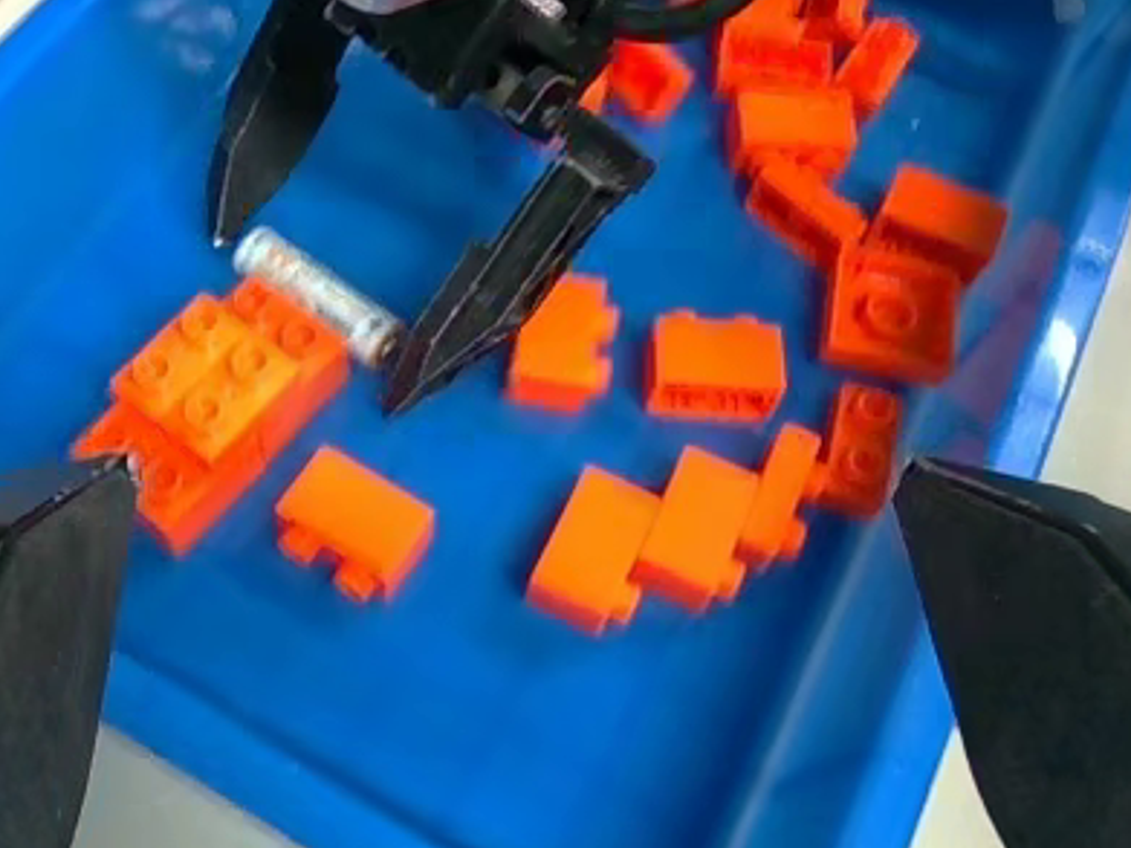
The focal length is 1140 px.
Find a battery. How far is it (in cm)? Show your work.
Pixel: (310, 287)
Edges: (240, 240), (388, 347)
Size in the image = √((388 - 240)² + (347 - 240)²) = 183 px
Real size ≈ 4.5 cm
Depth = focal length · real size / size in the image = 1140 · 4.5 / 183 = 28.0 cm
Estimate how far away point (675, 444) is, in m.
0.260
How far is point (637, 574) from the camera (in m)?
0.239
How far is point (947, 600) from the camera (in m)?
0.092
